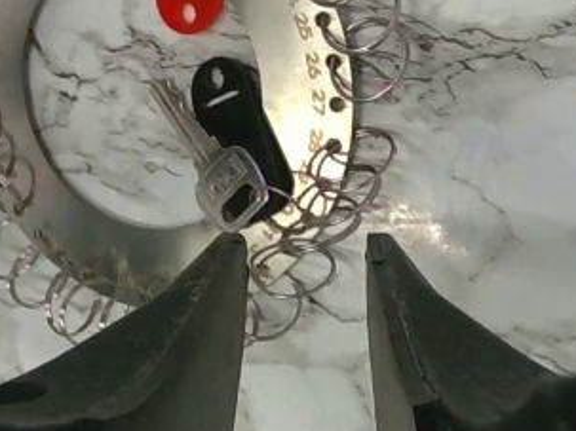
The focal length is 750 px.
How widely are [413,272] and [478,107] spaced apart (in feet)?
0.269

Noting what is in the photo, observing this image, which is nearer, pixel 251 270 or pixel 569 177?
pixel 569 177

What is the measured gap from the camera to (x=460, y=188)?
0.194 metres

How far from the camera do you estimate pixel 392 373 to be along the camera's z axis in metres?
0.088

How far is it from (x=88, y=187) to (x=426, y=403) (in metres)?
0.196

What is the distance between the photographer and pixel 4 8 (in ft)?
0.802

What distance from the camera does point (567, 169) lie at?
0.593ft

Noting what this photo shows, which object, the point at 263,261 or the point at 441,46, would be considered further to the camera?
the point at 263,261

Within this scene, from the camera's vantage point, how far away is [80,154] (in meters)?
0.246

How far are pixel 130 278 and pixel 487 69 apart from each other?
5.22 inches

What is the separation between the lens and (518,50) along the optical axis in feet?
0.586

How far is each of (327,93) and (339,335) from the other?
2.78 inches

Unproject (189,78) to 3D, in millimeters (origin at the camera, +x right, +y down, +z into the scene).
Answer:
(-29, -41, 221)

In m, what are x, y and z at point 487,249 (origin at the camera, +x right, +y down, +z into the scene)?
(0.053, 0.009, 0.195)

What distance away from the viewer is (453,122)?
19.0 centimetres

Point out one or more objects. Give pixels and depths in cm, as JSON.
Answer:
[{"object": "silver key", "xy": [219, 181], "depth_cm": 22.1}]

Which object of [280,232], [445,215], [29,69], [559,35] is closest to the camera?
[559,35]

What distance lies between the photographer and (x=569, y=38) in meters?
0.173
